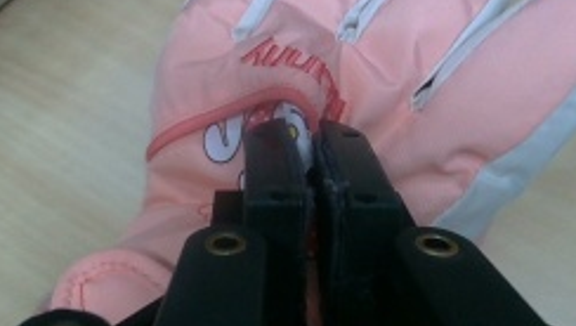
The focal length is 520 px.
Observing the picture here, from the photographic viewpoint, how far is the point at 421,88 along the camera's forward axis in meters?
0.134

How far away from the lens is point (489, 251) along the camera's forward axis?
0.229 metres

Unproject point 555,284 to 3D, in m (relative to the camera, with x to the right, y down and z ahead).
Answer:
(0.111, 0.051, 0.225)

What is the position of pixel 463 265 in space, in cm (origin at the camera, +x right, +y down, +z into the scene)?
(2.3, 1.3, 6.9)

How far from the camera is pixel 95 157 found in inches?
9.06

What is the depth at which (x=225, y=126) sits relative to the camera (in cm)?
14.2

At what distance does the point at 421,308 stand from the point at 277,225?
2.5 centimetres

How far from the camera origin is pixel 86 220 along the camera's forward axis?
0.216 metres

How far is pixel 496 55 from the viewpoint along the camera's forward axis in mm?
123

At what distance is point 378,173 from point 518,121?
1.98 inches

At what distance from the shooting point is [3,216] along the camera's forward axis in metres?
0.213

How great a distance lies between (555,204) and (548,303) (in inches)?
1.84

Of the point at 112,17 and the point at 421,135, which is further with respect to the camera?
the point at 112,17

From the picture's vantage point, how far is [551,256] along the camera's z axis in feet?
0.757

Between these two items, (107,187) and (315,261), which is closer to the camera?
(315,261)

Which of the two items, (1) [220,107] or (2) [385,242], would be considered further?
(1) [220,107]

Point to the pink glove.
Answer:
[364, 46]

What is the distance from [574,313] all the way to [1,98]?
273mm
